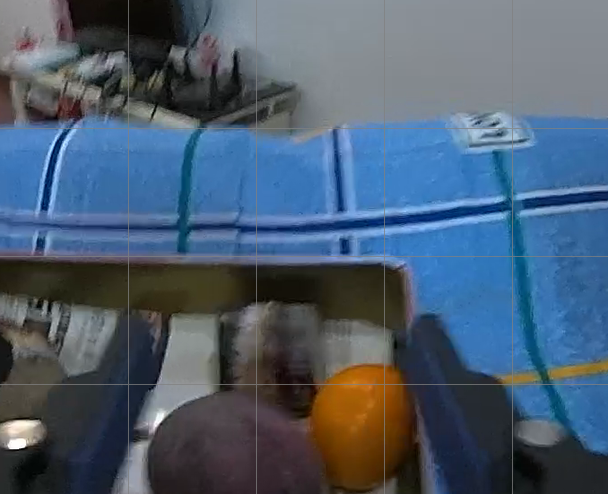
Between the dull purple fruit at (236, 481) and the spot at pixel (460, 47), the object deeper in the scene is the spot at pixel (460, 47).
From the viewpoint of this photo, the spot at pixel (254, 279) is 0.219 m away.
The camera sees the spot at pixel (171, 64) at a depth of 1.551 m.
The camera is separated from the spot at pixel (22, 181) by 0.271 m.
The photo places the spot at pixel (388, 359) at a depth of 0.219 m.
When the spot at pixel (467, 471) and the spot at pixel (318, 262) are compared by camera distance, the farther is the spot at pixel (318, 262).
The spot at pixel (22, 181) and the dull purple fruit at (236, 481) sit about 0.220 m from each other.
